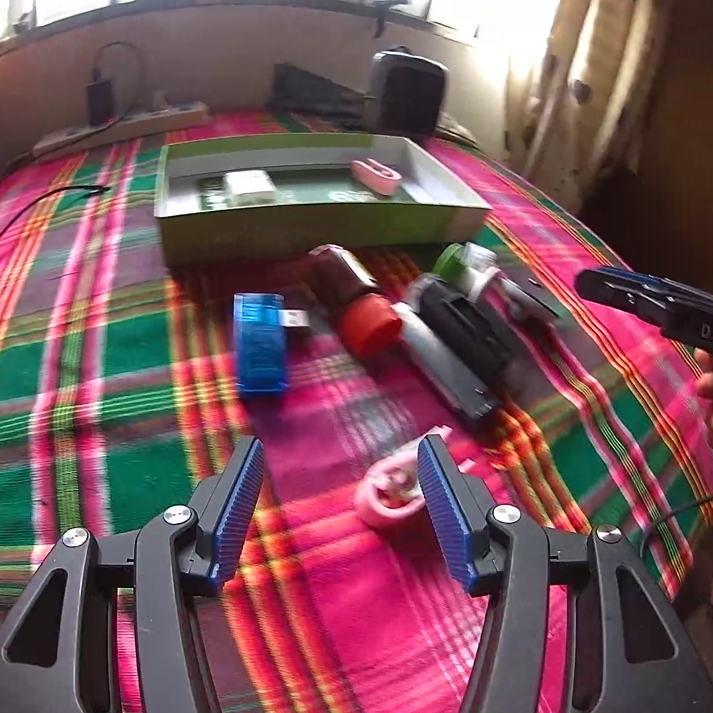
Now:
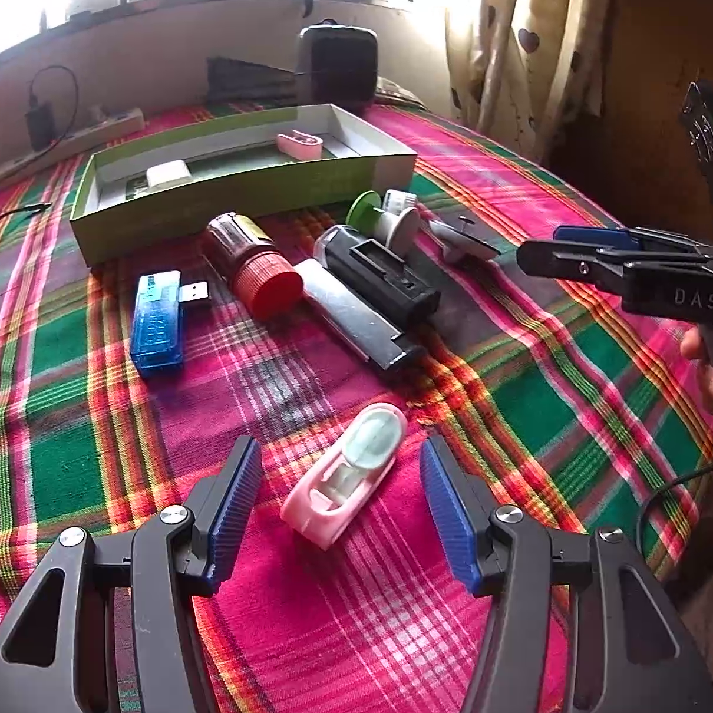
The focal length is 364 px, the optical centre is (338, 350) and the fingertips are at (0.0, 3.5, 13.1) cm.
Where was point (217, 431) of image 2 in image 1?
[322, 463]
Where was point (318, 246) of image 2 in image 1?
[410, 292]
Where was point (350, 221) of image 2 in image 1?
[437, 271]
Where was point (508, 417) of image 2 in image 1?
[559, 468]
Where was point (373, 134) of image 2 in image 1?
[450, 180]
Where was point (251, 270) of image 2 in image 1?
[362, 310]
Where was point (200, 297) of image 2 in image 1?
[299, 324]
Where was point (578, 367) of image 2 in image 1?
[612, 427]
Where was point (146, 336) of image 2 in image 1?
[251, 359]
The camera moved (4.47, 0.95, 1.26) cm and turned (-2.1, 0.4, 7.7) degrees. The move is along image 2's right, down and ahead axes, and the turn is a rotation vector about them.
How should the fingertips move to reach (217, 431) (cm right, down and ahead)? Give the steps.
Match in image 1: (322, 463)
Lens distortion: small
Without the rotation = (322, 463) rotated by (2.1, -0.4, -7.7) degrees = (334, 450)
Parallax in x = 334 − 217 = 117 px
Pixels from centre = 334 − 338 = -4 px
Depth = (focal length × move right − pixels from centre × move ahead) / parallax = (364 × 4.47 − (-4) × 1.26) / 117 = (1627.08 − (-5.04)) / 117 = 1632.12 / 117 = 13.9 cm
Right of the camera ≈ -4.9 cm
Down from the camera ≈ 3.3 cm
From the fingertips = (right, down, depth) − fingertips = (-4.9, 3.3, 13.9) − (0.0, 3.5, 13.1) = (-4.9, -0.2, 0.8) cm
Between the fingers? maybe
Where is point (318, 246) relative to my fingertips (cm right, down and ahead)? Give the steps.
Match in image 1: (410, 292)
Lens distortion: small
Without the rotation = (410, 292) rotated by (2.1, -0.4, -7.7) degrees = (399, 269)
Parallax in x = 399 − 318 = 81 px
Pixels from centre = 399 − 338 = 61 px
Depth = (focal length × move right − pixels from centre × move ahead) / parallax = (364 × 4.47 − 61 × 1.26) / 81 = (1627.08 − 76.86) / 81 = 1550.22 / 81 = 19.1 cm
Right of the camera ≈ -1.1 cm
Down from the camera ≈ -5.6 cm
From the fingertips = (right, down, depth) − fingertips = (-1.1, -5.6, 19.1) − (0.0, 3.5, 13.1) = (-1.1, -9.1, 6.0) cm
Between the fingers? no
